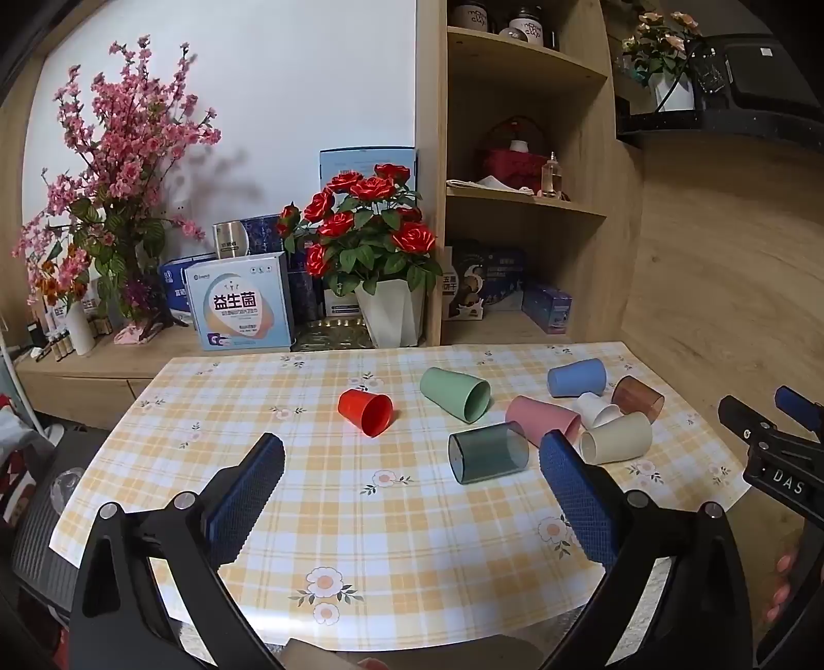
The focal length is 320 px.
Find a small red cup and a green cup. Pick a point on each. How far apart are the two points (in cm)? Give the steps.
Small red cup: pixel (366, 411), depth ≈ 47.8 cm
Green cup: pixel (455, 400), depth ≈ 48.1 cm
Gap in the image plane ≈ 13.7 cm
Depth gap = 48.1 − 47.8 = 0.3 cm
Total distance = √(gap in the image plane² + depth gap²) = √(13.7² + 0.3²) = 13.7 cm
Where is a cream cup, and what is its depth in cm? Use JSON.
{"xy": [616, 438], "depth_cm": 37.2}
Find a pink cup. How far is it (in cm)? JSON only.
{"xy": [541, 419], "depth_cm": 41.8}
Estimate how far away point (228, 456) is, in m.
0.41
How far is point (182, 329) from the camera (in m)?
0.89
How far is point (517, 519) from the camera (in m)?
0.33
